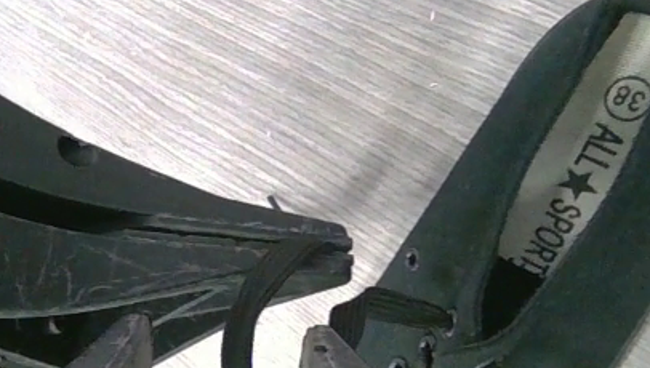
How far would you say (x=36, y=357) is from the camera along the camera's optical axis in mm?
151

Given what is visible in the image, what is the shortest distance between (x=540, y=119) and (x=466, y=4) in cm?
8.4

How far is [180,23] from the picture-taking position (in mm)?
329

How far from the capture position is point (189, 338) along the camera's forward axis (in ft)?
0.63

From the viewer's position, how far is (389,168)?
0.917 feet

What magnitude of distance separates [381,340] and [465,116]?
8.7 cm

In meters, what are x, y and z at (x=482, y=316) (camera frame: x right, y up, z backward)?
(0.043, -0.037, -0.197)

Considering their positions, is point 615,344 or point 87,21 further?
point 87,21

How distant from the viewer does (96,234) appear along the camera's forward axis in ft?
0.51

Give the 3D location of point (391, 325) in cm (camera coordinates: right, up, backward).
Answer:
(2.2, -4.8, -23.4)

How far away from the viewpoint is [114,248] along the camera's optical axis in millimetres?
149

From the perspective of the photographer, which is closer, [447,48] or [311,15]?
[447,48]

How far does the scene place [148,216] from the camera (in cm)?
15.9

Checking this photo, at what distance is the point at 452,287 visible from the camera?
8.34 inches

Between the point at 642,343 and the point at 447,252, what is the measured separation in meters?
0.08

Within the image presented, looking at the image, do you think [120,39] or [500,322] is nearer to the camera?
[500,322]

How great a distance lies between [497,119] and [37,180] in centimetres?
13.1
